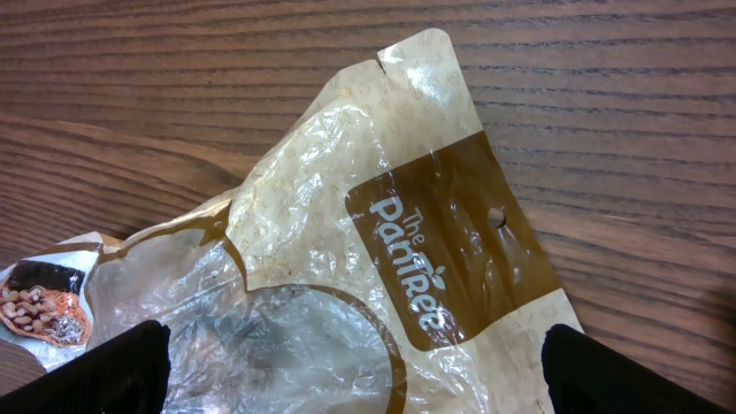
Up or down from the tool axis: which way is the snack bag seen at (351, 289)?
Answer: down
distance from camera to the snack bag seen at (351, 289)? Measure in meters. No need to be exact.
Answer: 0.15
